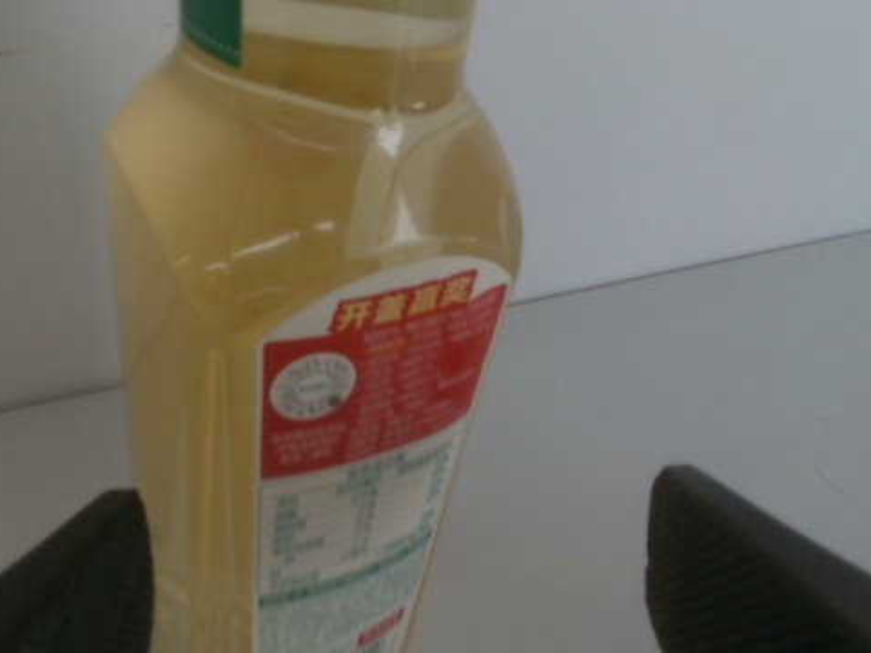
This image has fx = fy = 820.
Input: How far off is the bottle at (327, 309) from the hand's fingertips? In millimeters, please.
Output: 34
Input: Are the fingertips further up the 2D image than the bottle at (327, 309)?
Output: no
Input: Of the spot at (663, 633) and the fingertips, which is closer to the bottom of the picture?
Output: the spot at (663, 633)
